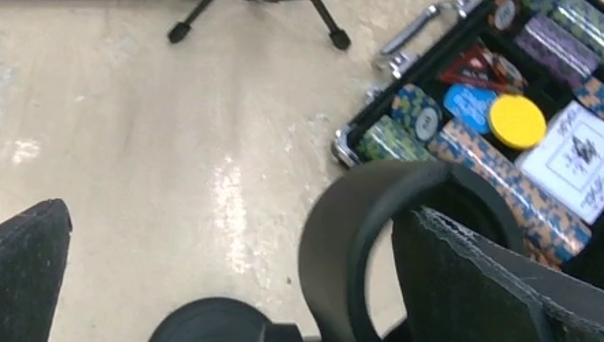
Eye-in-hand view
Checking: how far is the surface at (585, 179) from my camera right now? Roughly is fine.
0.52 m
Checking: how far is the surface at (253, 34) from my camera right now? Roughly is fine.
0.55 m
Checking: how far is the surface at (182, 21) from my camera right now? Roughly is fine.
0.52 m
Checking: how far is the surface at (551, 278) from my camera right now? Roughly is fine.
0.10 m
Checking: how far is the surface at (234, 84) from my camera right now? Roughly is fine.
0.53 m
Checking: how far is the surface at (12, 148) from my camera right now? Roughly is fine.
0.47 m
